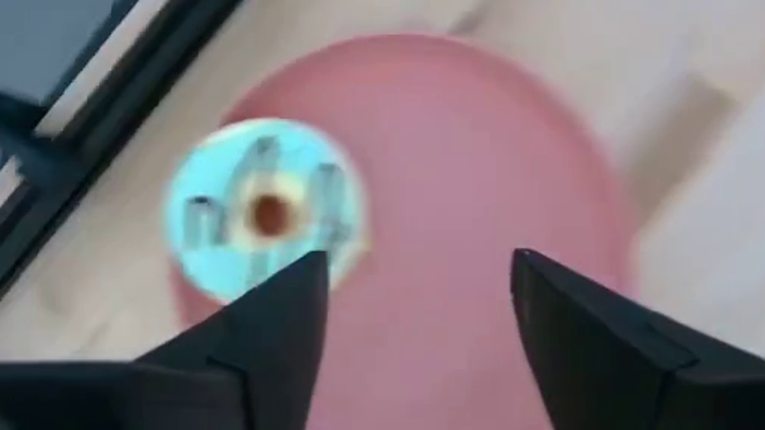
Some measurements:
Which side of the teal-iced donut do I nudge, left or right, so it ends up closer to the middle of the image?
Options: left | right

left

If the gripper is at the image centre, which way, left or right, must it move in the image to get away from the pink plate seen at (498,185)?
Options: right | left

left

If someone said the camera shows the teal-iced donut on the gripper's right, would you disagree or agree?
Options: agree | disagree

disagree

